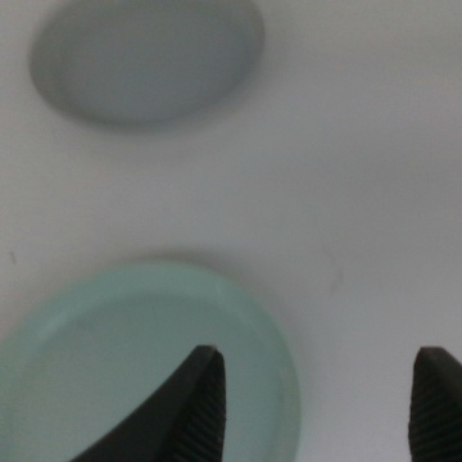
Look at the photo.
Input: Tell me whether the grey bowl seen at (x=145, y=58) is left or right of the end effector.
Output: Left
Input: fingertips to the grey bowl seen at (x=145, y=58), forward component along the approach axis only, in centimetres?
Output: 37.3 cm
